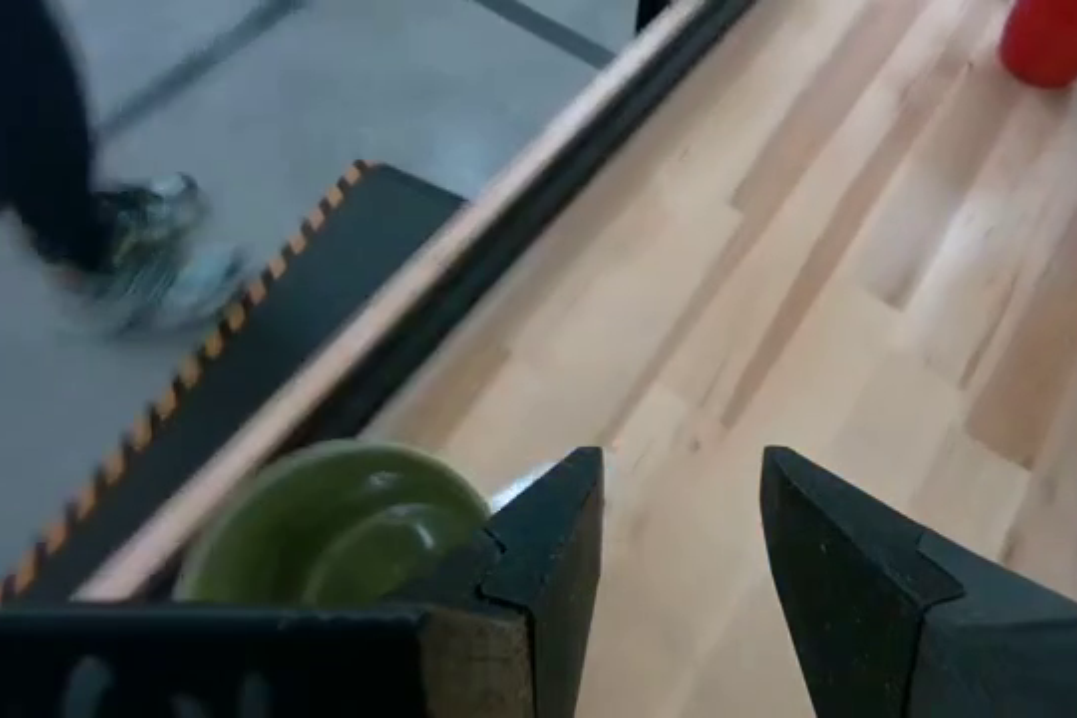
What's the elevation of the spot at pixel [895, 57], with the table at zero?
0.0 cm
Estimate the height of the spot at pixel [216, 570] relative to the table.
8.4 cm
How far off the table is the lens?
29.5 cm
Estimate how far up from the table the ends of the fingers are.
18.8 cm
